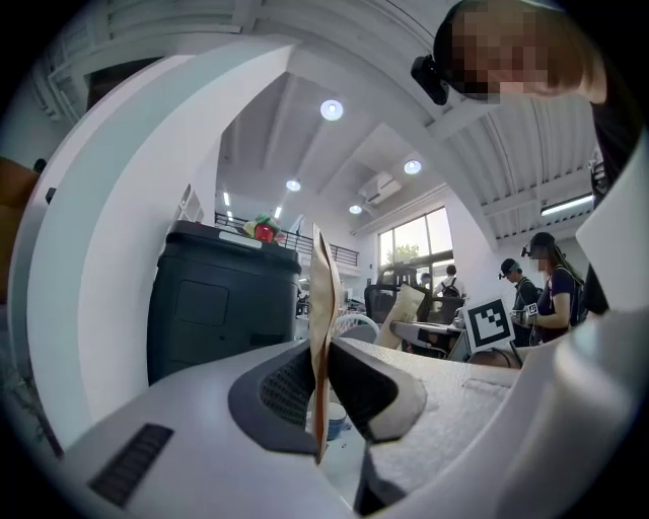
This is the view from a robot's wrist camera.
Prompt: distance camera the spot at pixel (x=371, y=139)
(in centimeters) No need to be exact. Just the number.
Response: 361

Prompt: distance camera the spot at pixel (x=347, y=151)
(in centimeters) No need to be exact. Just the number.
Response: 420

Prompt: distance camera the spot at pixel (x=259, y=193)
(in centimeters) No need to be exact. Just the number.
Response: 548

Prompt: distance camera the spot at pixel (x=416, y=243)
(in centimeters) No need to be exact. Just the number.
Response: 518

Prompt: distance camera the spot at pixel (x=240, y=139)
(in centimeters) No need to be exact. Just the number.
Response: 393

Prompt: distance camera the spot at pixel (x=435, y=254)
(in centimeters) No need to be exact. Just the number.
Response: 449

